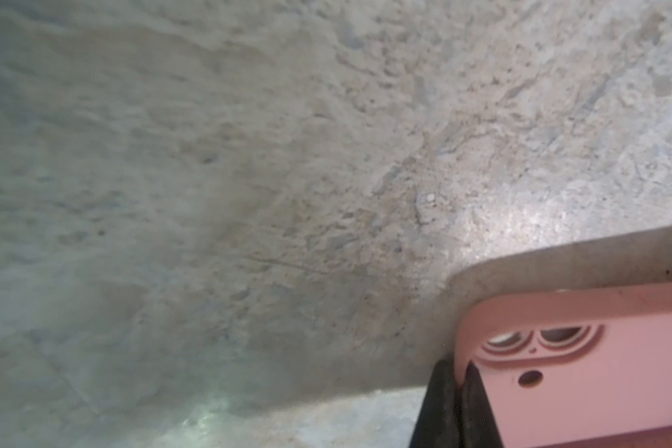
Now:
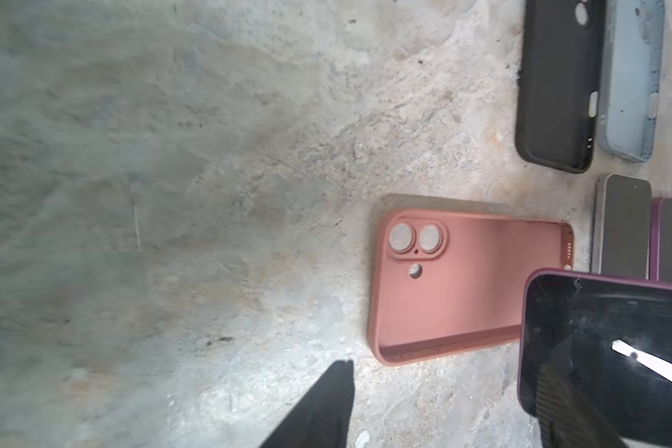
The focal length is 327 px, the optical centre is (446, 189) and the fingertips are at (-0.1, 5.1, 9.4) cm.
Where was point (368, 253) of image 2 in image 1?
[452, 363]
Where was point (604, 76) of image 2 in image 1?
out of view
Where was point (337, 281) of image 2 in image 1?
[408, 402]
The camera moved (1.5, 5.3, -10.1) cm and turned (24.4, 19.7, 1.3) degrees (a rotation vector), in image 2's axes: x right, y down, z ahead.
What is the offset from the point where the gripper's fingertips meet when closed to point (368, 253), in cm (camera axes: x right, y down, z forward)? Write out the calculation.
Same point in image 1: (452, 363)
Lens distortion: small
Without the rotation = (452, 363) rotated by (-24.4, -19.7, -1.3) degrees = (317, 641)
Shift in y = 641 - 253 = 388 px
Pixels from centre = 641 - 189 = 452 px
Depth = (focal length * move down - pixels from centre * move ahead) / shift = (327 * 5.3 - 452 * (-10.1)) / 388 = (1733.1 - (-4565.2)) / 388 = 6298.3 / 388 = 16.2 cm
Right of the camera ≈ -3.9 cm
Down from the camera ≈ 2.9 cm
Offset = (right, down, depth) - fingertips = (-3.9, 2.9, 16.2) - (-0.1, 5.1, 9.4) = (-3.8, -2.2, 6.8) cm
Would closing now pinch that exact spot? no
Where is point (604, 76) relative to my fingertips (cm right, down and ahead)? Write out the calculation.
Same point in image 1: out of view, so can't triangulate
Depth by eye ≈ 26.1 cm
Right of the camera ≈ 12.7 cm
Down from the camera ≈ -8.5 cm
Offset = (right, down, depth) - fingertips = (12.7, -8.5, 26.1) - (-0.1, 5.1, 9.4) = (12.8, -13.6, 16.7) cm
Would closing now pinch that exact spot? no
